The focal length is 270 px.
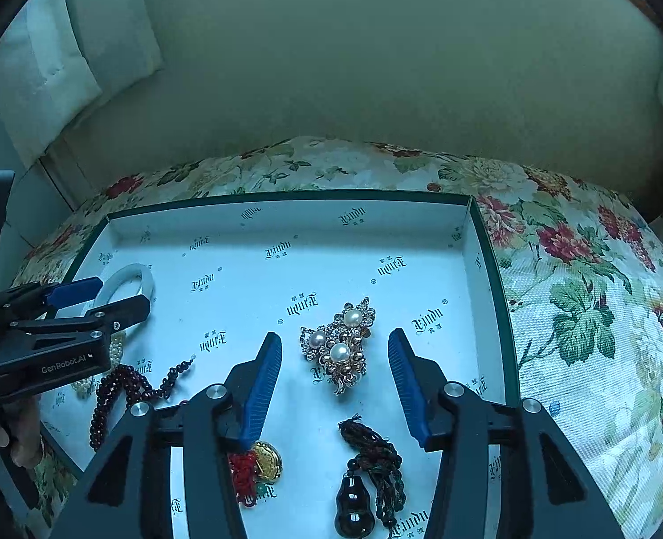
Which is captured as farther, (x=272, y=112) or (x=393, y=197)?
(x=272, y=112)

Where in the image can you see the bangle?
[125,284]

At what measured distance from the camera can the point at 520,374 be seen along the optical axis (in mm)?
115

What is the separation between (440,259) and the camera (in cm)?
16.5

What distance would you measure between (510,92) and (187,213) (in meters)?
0.404

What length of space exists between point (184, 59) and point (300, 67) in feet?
0.590

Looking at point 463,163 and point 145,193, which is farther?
point 145,193

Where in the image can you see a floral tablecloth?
[577,306]

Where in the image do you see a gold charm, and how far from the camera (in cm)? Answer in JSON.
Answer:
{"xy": [261, 463], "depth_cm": 10.0}

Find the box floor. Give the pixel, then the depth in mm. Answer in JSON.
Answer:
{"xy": [288, 262], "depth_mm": 179}

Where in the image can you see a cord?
(389,464)

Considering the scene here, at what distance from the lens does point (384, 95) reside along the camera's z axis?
0.299 meters

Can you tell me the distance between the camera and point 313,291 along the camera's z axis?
16.3 centimetres

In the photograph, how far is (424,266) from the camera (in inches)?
6.46

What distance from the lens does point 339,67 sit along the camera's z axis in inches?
10.85

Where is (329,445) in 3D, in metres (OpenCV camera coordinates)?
(-0.001, 0.082, 0.109)

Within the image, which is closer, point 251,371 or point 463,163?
point 251,371

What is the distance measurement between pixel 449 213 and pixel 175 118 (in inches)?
16.89

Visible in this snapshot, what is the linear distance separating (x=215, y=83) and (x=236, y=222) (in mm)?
273

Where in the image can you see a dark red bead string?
[107,397]

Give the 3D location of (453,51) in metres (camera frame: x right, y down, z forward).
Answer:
(0.149, -0.267, 0.229)

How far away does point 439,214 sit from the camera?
16.0cm

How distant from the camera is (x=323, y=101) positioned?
317mm
